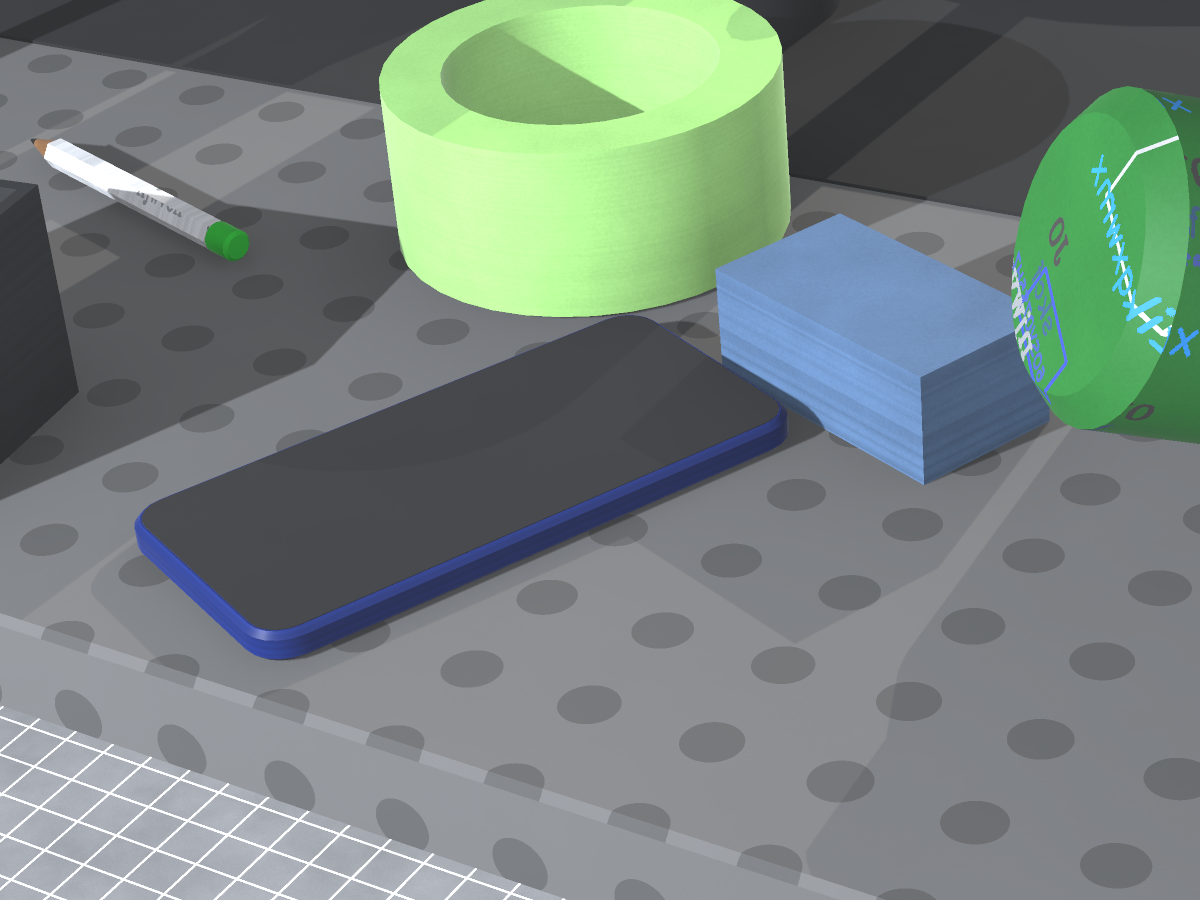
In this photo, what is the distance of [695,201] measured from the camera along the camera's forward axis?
81.9 cm

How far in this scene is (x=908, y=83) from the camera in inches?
36.70

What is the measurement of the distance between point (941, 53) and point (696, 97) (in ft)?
0.49

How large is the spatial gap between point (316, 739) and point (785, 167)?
244 millimetres

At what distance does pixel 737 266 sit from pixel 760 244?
0.200 ft

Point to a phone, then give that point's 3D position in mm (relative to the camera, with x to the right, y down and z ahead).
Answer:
(455, 484), at (-34, 8, 748)

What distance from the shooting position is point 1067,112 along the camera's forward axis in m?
0.91

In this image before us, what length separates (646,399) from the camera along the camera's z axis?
2.541ft

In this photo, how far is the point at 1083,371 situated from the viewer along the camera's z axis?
614 millimetres

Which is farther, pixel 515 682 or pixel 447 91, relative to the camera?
pixel 447 91

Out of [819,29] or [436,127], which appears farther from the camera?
[819,29]

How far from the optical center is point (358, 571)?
2.361 feet

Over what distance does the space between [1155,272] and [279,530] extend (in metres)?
0.24

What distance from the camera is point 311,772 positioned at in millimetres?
695

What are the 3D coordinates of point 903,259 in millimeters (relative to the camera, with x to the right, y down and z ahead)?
(75, -47, 780)

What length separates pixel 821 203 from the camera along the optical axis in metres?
0.87

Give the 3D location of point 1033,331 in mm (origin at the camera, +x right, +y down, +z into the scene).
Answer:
(88, -24, 637)

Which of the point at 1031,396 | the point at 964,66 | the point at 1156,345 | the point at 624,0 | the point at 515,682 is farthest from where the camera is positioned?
the point at 964,66
